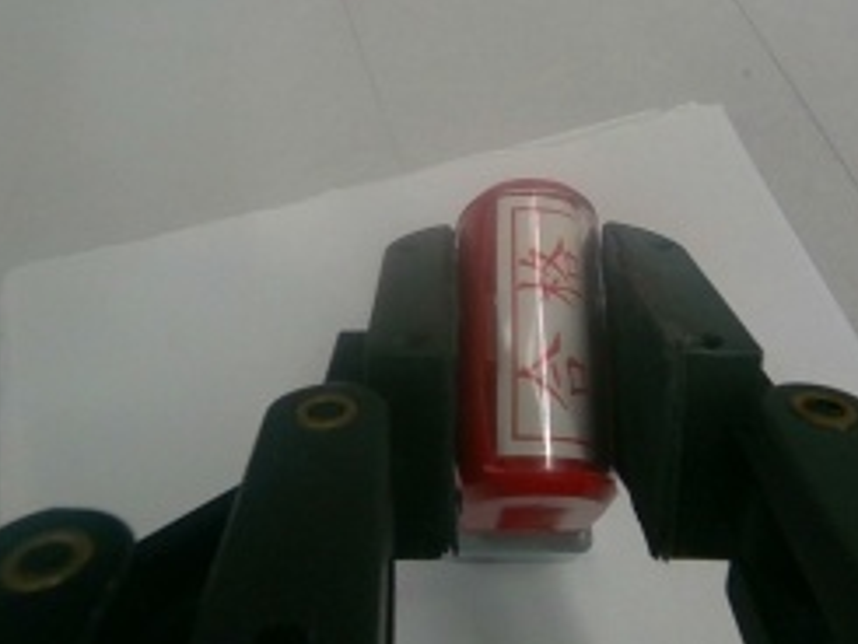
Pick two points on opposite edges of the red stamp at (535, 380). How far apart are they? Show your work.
Real size ≈ 4.8 cm
Opposite edges: (533, 180), (537, 550)
Apparent size = √((537 - 533)² + (550 - 180)²) = 370 px
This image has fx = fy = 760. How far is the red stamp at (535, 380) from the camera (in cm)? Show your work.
Distance from the camera = focal length · real size / apparent size = 760 · 4.8 / 370 = 9.9 cm
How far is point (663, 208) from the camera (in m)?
0.16
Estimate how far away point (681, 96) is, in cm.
17.3
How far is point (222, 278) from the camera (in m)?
0.15
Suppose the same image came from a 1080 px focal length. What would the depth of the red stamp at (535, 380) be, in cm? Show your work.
Distance from the camera = focal length · real size / apparent size = 1080 · 4.8 / 370 = 14.0 cm
